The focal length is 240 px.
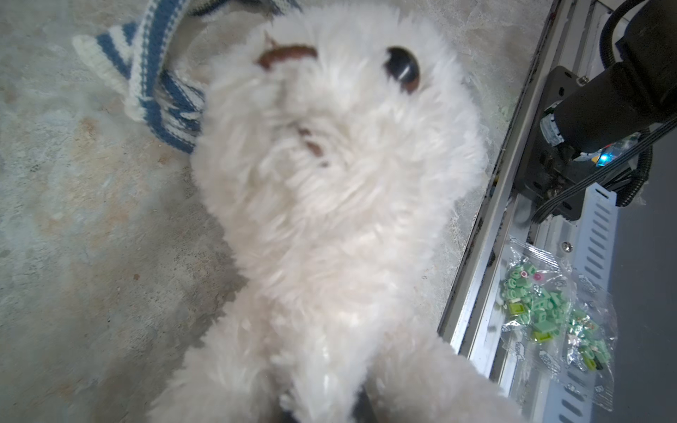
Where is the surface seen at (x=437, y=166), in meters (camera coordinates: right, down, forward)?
(0.035, -0.018, 0.076)

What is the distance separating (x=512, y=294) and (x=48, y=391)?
34.2 cm

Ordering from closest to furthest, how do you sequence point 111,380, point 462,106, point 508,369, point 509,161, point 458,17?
point 462,106, point 111,380, point 508,369, point 509,161, point 458,17

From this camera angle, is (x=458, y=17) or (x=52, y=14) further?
(x=458, y=17)

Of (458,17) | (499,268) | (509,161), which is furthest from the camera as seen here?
(458,17)

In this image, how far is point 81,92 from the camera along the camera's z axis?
195 mm

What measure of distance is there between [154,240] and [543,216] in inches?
13.80

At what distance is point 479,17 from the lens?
32.5 cm

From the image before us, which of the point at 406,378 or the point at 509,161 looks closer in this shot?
the point at 406,378

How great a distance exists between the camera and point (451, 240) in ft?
0.729

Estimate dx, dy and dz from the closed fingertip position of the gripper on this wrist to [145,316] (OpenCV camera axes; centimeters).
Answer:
(-12.2, 0.7, 6.7)

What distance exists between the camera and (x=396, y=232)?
2.57 inches

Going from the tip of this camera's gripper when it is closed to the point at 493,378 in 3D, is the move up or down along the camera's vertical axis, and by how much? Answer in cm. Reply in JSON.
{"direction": "down", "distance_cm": 6.4}

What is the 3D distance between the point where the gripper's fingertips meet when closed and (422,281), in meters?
0.139

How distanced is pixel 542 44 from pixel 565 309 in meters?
0.344

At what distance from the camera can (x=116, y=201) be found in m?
0.177

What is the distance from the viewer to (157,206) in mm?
181

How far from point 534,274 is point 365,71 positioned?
0.249 meters

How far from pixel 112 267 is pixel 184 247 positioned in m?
0.047

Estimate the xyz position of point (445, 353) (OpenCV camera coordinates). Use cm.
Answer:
(4.1, 4.2, 8.2)

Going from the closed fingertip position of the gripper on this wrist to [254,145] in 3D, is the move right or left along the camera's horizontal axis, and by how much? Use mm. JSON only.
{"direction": "left", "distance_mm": 17}

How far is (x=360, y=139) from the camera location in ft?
0.200

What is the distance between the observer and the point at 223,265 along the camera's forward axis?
179mm

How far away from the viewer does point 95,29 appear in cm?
21.3

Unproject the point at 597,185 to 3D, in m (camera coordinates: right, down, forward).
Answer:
(0.309, -0.043, 0.270)

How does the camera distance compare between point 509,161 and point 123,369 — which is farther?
point 509,161

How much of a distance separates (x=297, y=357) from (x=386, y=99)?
71 millimetres
